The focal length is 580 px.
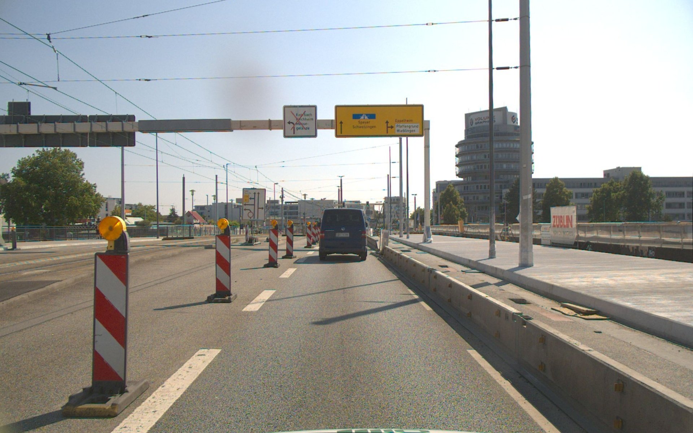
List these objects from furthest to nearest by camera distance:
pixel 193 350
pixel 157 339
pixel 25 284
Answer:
pixel 25 284, pixel 157 339, pixel 193 350

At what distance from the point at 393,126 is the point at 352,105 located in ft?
9.81

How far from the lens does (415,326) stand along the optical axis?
837 cm

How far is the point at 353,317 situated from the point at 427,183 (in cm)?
2988

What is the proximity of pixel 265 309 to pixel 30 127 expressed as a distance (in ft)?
115

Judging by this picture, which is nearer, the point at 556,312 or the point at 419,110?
the point at 556,312

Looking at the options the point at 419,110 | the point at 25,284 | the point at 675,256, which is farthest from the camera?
the point at 419,110

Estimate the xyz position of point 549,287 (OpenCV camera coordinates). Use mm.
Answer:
(4372, 1567, 12895)

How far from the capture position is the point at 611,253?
21.3m

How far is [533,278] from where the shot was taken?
1406cm

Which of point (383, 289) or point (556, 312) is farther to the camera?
point (383, 289)

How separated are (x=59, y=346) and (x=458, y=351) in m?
4.69

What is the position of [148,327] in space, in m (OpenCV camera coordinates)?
(-2.85, 1.53, 8.15)

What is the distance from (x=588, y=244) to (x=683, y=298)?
16.4 meters

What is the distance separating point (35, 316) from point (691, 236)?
1786 cm

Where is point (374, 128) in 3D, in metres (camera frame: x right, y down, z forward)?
(1.49, -5.24, 38.09)

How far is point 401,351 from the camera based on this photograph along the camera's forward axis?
6.79 metres

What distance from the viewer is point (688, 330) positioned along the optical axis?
7737 mm

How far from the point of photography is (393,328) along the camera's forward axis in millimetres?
8235

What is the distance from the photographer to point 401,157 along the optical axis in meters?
59.3

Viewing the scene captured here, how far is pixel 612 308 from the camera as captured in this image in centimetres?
993

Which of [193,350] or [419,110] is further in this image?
[419,110]

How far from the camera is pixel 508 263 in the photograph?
18.0 m
